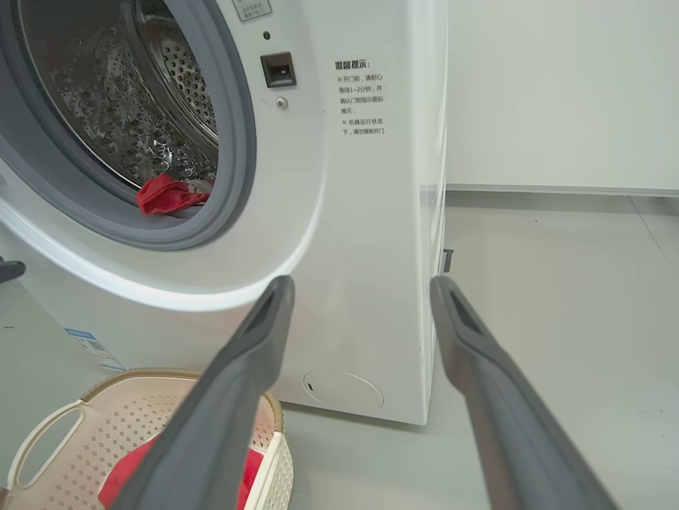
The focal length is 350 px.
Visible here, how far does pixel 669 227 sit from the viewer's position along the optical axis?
703 millimetres

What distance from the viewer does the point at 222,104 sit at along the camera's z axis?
245 millimetres

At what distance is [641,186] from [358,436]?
2.487 feet

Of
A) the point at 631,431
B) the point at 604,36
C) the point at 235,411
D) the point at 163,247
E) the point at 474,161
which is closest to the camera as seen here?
the point at 235,411

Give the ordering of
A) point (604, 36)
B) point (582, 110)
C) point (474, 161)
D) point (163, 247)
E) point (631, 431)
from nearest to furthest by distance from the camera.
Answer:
1. point (163, 247)
2. point (631, 431)
3. point (604, 36)
4. point (582, 110)
5. point (474, 161)

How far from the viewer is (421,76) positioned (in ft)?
0.67

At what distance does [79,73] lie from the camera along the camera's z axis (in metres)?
0.46

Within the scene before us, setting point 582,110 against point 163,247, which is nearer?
point 163,247

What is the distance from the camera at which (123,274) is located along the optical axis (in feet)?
1.37

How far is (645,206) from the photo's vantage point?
76.7cm

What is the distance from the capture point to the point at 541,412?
63 mm

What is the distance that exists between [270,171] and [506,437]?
0.25m

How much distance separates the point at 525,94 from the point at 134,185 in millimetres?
688

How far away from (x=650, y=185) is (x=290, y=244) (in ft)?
2.63

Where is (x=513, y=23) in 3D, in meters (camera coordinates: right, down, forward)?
(0.306, -0.406, 0.589)

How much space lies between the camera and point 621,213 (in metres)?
0.76

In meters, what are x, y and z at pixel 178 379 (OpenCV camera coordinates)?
(-0.195, 0.150, 0.422)

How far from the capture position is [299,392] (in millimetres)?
453

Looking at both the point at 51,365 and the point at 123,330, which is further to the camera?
the point at 51,365

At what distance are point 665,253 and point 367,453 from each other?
684mm

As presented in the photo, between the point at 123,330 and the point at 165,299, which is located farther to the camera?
the point at 123,330

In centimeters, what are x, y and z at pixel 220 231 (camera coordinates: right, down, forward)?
(-11.3, -2.2, 33.3)

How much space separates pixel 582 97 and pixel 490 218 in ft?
0.98
